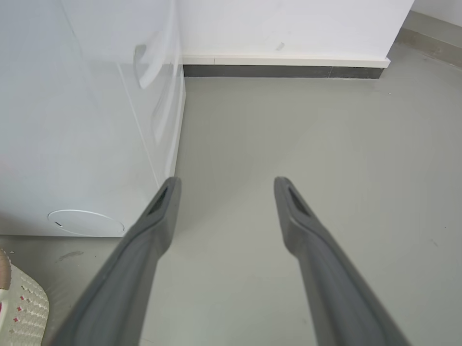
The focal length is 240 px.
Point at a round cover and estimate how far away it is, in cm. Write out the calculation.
Position in the image: (85, 222)
Edges: (49, 220), (123, 226)
Apparent span = √((123 - 49)² + (226 - 220)²) = 74 px
Physical span ≈ 11.9 cm
Depth = focal length · physical span / apparent span = 240 · 11.9 / 74 = 38.6 cm
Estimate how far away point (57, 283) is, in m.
0.41
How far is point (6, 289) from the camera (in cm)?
27.0
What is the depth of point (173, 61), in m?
0.57
